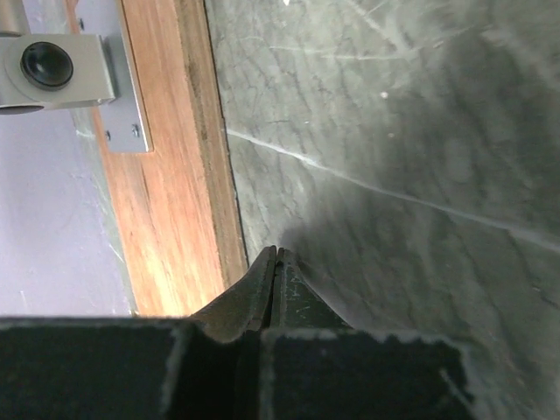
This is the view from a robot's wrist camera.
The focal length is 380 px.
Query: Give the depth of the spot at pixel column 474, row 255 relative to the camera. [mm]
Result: 86mm
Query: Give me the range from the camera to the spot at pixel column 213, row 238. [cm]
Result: 18.0cm
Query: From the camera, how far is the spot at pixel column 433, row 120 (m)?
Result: 0.086m
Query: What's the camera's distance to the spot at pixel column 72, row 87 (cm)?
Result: 21.1cm
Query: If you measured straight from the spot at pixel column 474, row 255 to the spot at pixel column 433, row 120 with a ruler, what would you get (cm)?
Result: 3.3cm
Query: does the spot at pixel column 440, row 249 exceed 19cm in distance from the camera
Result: No
